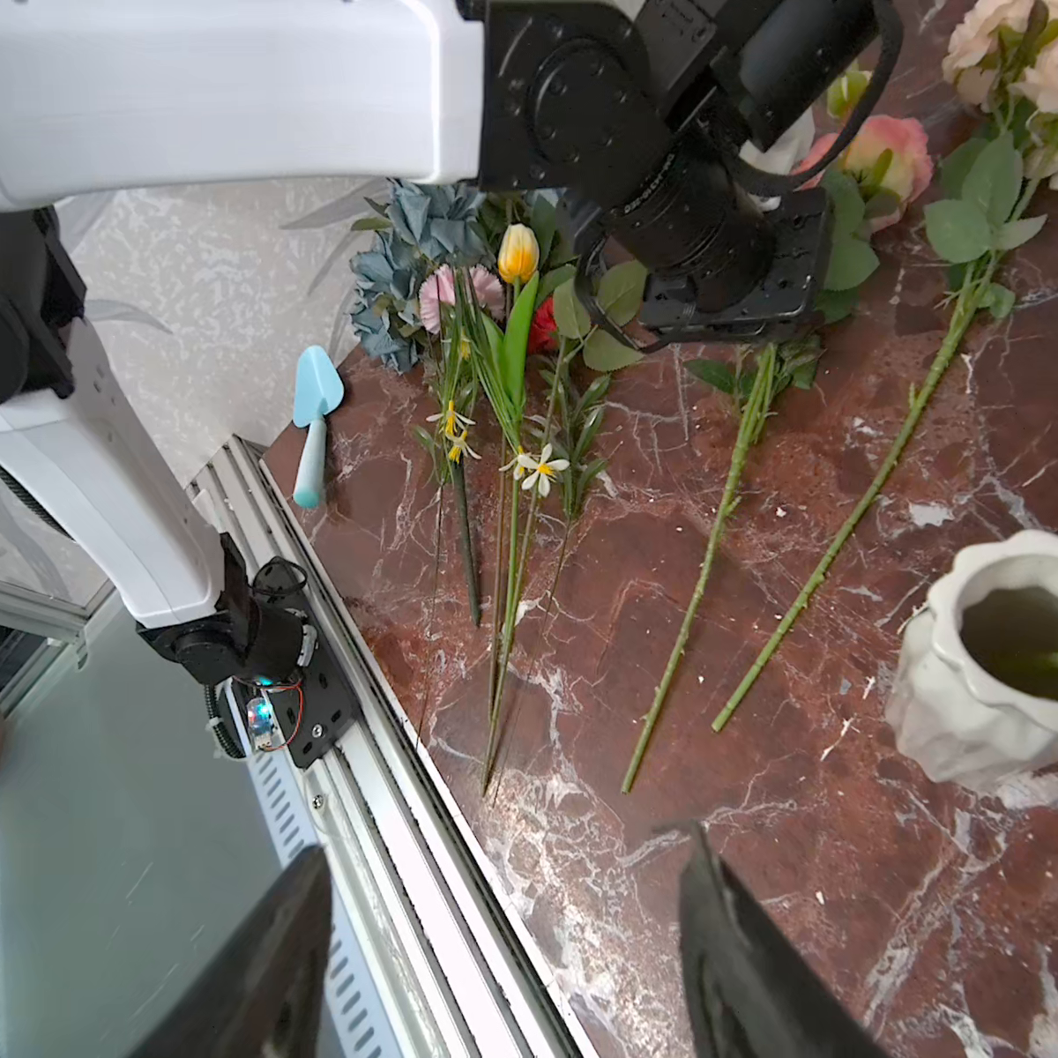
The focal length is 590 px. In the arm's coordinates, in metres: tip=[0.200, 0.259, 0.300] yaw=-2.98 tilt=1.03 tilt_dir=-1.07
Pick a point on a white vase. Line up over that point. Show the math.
White vase: at (981, 733)
Where the gripper would land: (759, 868)
Gap right in the image ≈ 0.091 m
Gap up in the image ≈ 0.035 m
Image right, in the arm's axes = (cos(yaw), sin(yaw)) = (cos(-2.98), sin(-2.98)) = (-0.987, -0.161)
Image up, in the arm's axes = (-sin(yaw), cos(yaw)) = (0.161, -0.987)
Move = gap right × image right + gap up × image up = 0.091 × (-0.987, -0.161) + 0.035 × (0.161, -0.987) = (-0.084, -0.049) m
Goal = tip + move = (0.200, 0.259) + (-0.084, -0.049) = (0.116, 0.210) m
Distance to move = √((-0.084)² + (-0.049)²) = 0.097 m
Lined up already (within 0.02 m)? 0.097 ≥ 0.02, so no
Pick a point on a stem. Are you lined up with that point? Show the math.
Stem: at (758, 402)
Where the gripper would land: (759, 868)
Gap right in the image ≈ 0.049 m
Gap up in the image ≈ 0.266 m
Image right, in the arm's axes = (cos(yaw), sin(yaw)) = (cos(-2.98), sin(-2.98)) = (-0.987, -0.161)
Image up, in the arm's axes = (-sin(yaw), cos(yaw)) = (0.161, -0.987)
Move = gap right × image right + gap up × image up = 0.049 × (-0.987, -0.161) + 0.266 × (0.161, -0.987) = (-0.006, -0.270) m
Goal = tip + move = (0.200, 0.259) + (-0.006, -0.270) = (0.194, -0.011) m
Distance to move = √((-0.006)² + (-0.270)²) = 0.270 m
Lined up (within 0.02 m)? 0.270 ≥ 0.02, so no
